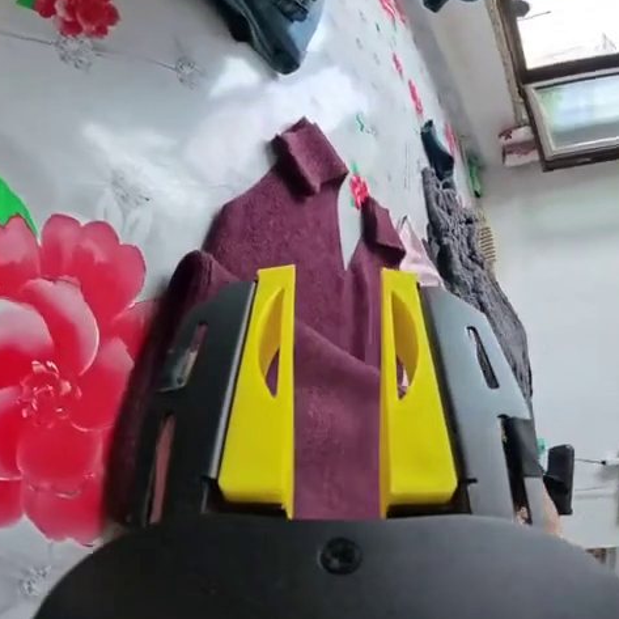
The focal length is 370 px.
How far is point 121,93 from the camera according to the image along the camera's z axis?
0.842 feet

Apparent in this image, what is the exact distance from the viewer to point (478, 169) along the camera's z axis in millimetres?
2255

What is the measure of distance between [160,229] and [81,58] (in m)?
0.161

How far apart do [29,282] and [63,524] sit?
0.159 m

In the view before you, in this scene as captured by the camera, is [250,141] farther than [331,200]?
No

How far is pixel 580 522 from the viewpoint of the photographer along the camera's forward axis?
4.352ft

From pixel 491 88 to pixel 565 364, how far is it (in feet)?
5.355

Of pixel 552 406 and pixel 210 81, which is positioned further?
pixel 552 406

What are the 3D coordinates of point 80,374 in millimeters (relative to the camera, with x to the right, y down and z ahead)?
(-157, 47, 225)

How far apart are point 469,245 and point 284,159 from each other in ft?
2.985

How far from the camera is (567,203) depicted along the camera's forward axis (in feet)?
6.007

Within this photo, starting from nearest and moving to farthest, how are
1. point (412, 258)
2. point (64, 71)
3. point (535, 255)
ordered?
point (64, 71), point (412, 258), point (535, 255)

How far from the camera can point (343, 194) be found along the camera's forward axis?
57.5cm

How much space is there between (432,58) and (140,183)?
1927 mm

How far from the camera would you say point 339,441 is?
1.382 feet

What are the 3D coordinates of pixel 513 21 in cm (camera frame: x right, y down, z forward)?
(115.7, -165.2, 148.4)

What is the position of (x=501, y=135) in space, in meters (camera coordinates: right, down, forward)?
(1.193, -1.074, 1.916)

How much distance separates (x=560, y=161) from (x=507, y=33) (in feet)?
2.812

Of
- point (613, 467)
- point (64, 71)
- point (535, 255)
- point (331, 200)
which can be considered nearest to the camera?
point (64, 71)

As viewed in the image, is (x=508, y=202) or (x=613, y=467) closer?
(x=613, y=467)

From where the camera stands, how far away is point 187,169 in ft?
1.044

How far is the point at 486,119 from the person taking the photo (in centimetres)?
191.5

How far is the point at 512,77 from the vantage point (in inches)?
64.39
